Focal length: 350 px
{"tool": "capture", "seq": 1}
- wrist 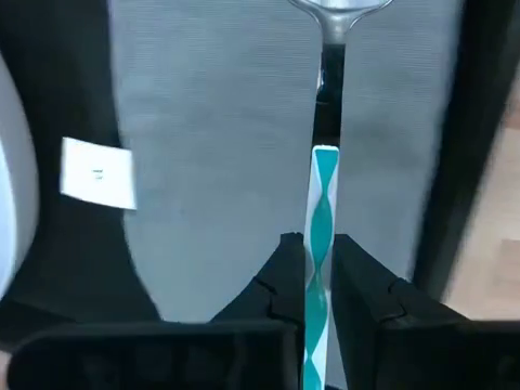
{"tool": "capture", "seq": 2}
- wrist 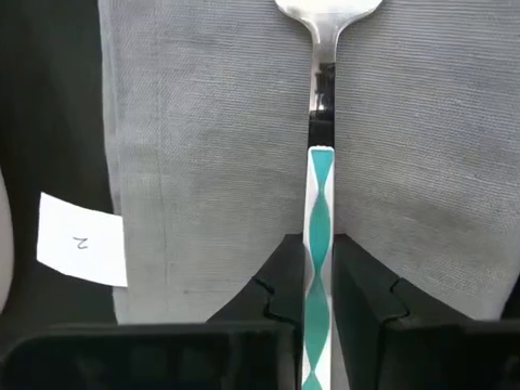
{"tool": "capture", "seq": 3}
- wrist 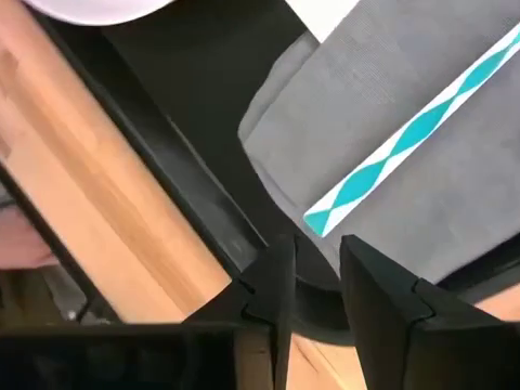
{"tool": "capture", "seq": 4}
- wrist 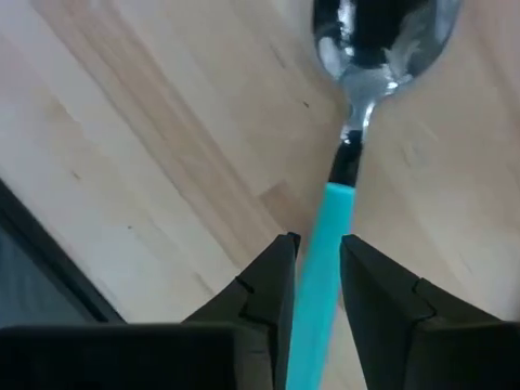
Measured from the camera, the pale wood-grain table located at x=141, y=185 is 0.149 metres away.
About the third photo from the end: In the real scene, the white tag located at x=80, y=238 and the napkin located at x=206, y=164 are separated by 0.056 metres, point to point.
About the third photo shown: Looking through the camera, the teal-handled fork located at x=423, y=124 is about 0.144 metres away.
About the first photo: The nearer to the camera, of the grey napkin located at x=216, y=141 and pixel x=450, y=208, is pixel x=450, y=208.
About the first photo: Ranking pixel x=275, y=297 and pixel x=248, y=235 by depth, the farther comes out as pixel x=248, y=235.
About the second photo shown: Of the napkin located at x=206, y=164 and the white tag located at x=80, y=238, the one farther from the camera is the white tag.
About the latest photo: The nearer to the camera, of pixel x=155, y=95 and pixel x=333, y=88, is pixel x=333, y=88.
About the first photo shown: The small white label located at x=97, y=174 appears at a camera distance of 0.160 metres.
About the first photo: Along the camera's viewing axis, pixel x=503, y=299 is 0.143 metres out.
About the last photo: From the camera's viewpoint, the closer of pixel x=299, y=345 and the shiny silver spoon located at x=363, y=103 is the shiny silver spoon located at x=363, y=103.
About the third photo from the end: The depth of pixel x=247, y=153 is 0.102 metres.
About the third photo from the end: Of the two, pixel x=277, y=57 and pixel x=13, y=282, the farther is pixel x=13, y=282.
